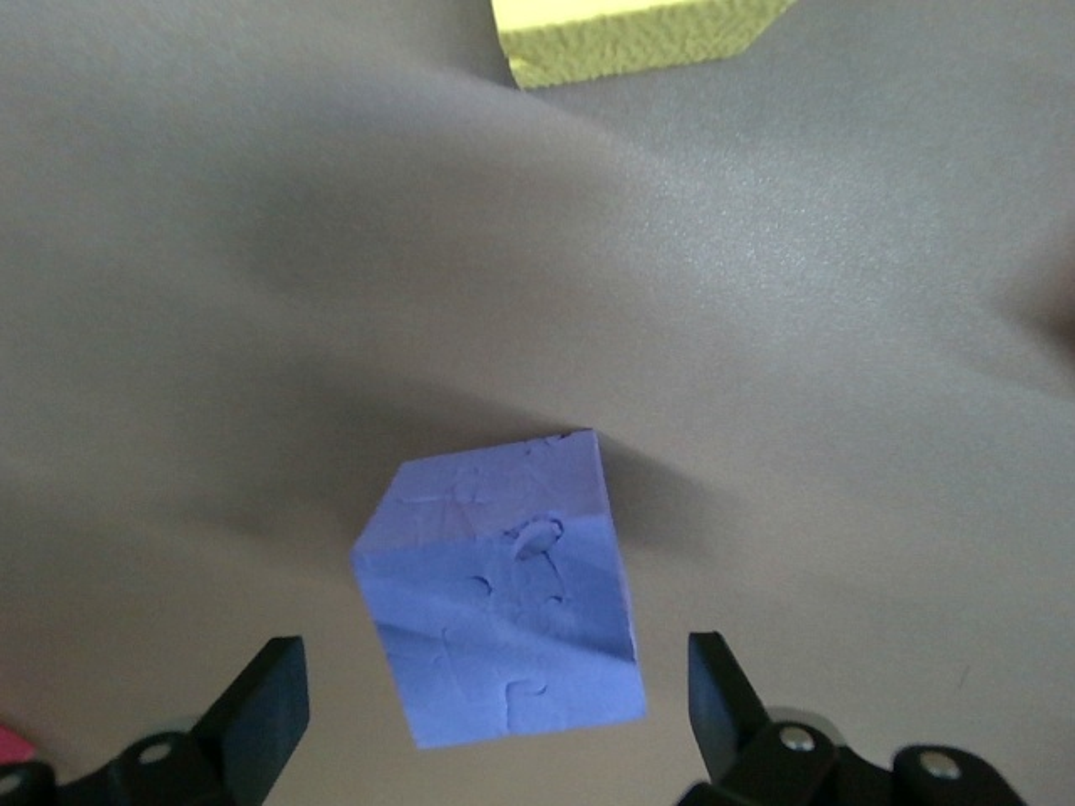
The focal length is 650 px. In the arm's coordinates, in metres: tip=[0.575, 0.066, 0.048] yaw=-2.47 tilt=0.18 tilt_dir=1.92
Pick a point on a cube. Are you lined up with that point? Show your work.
Cube: pixel (504, 605)
Spot straight below the gripper: (498, 642)
Error right in the picture ≈ 0.003 m
Error up in the picture ≈ 0.015 m
Picture right, in the arm's axes = (cos(yaw), sin(yaw)) = (cos(-2.47), sin(-2.47)) = (-0.783, -0.622)
Picture up, in the arm's axes = (-sin(yaw), cos(yaw)) = (0.622, -0.783)
Move = error right × picture right + error up × picture up = 0.003 × (-0.783, -0.622) + 0.015 × (0.622, -0.783) = (0.007, -0.014) m
Target = tip + move = (0.575, 0.066) + (0.007, -0.014) = (0.582, 0.052) m
Distance to move = √(0.007² + (-0.014)²) = 0.016 m
Lined up (within 0.02 m)? 0.016 < 0.02, so yes
